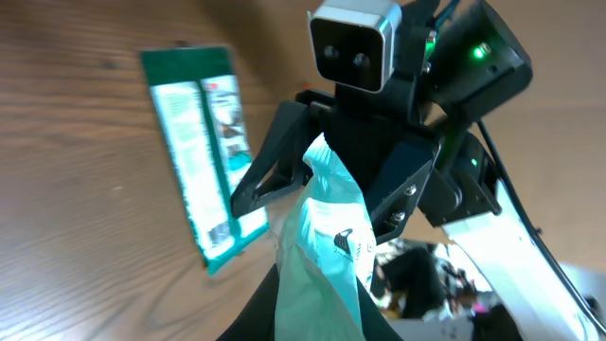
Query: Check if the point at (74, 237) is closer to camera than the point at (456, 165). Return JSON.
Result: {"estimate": false}
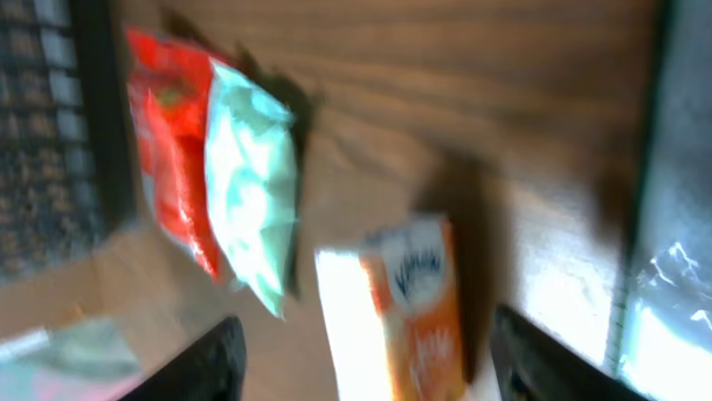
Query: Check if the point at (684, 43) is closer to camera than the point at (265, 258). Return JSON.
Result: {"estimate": true}
